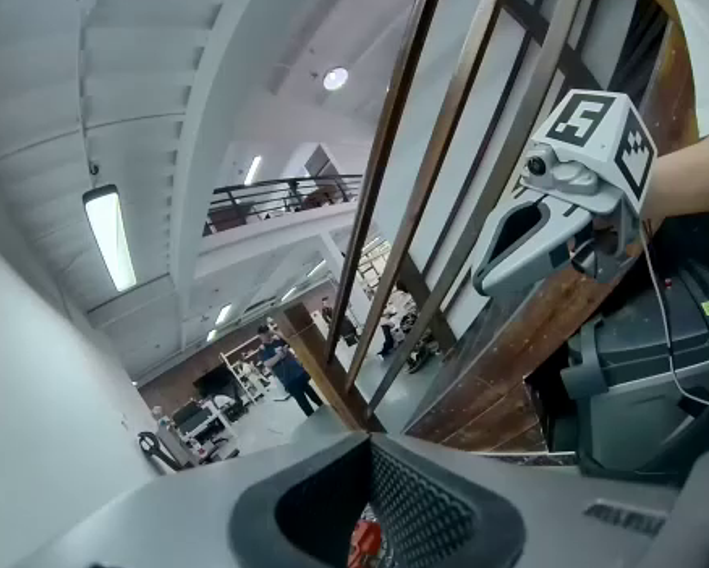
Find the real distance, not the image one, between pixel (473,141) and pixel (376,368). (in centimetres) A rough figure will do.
308

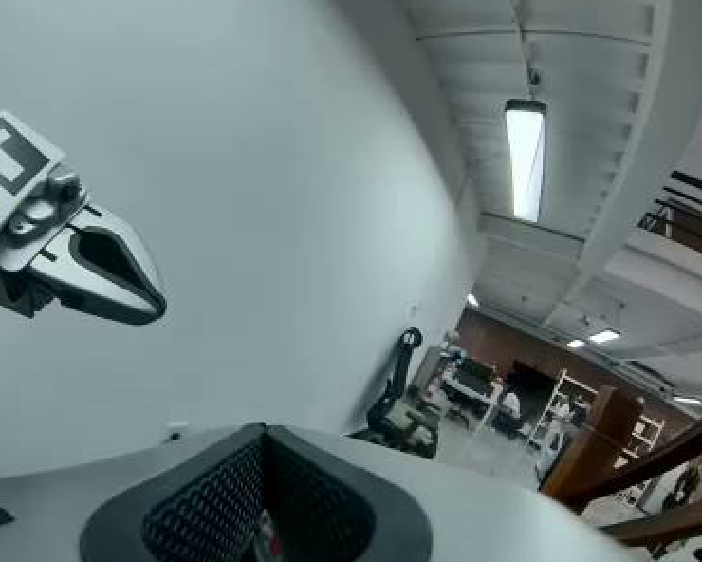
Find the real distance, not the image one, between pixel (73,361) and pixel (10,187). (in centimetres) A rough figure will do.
73

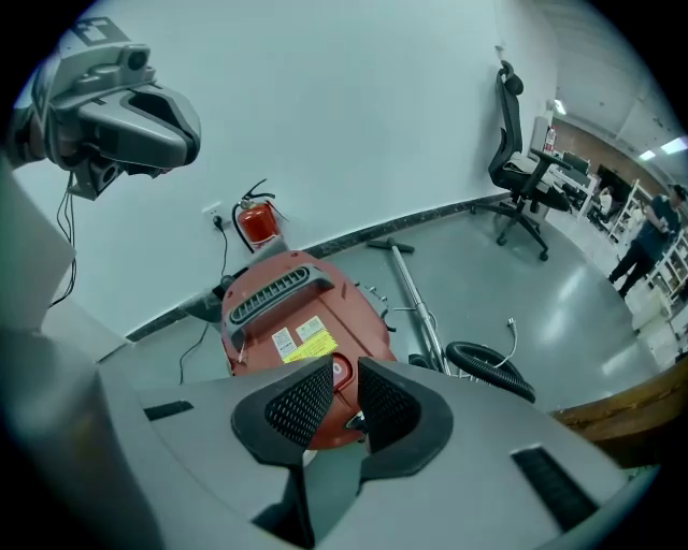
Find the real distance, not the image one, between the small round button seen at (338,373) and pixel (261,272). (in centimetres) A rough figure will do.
18

